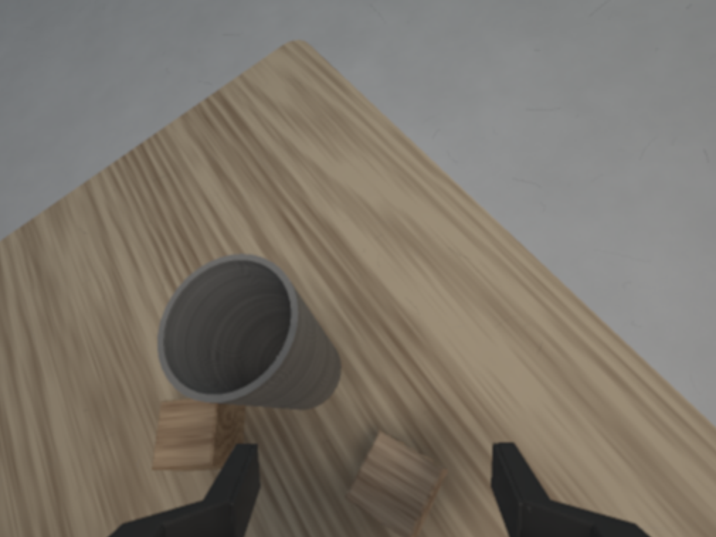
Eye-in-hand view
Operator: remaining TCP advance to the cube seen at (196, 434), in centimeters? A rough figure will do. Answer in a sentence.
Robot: Moving straight along its axis, the tool tip reaches the level of the cube seen at (196, 434) after 10 centimeters.
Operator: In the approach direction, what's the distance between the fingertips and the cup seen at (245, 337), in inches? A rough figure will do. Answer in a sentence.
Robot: Moving straight along its axis, the tool tip reaches the level of the cup seen at (245, 337) after 5 inches.
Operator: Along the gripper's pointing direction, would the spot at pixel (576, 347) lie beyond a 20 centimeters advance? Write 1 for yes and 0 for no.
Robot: 0
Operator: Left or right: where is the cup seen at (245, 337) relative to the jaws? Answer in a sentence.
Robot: For alignment with the cup seen at (245, 337), the direction of travel is left.
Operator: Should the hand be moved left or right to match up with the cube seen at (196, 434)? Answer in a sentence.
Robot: From the hand's current position, the cube seen at (196, 434) is to the left.
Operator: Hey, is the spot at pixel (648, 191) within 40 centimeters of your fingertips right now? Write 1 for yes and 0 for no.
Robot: 1
